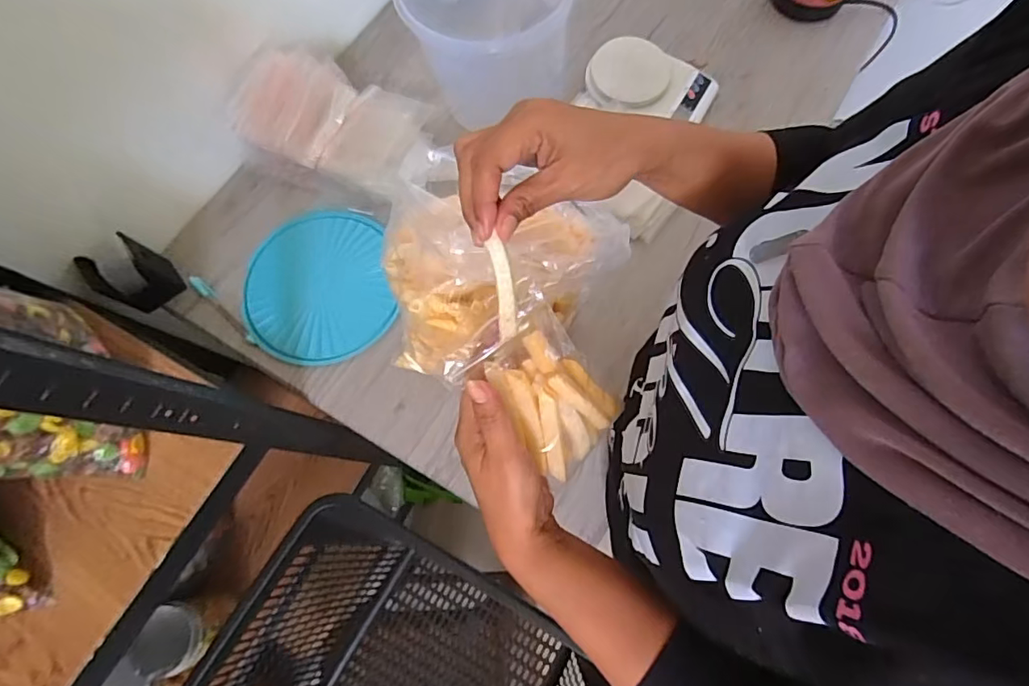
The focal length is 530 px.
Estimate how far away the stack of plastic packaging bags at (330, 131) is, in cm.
68.0
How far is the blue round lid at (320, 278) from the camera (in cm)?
67.4
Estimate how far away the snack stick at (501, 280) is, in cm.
33.5
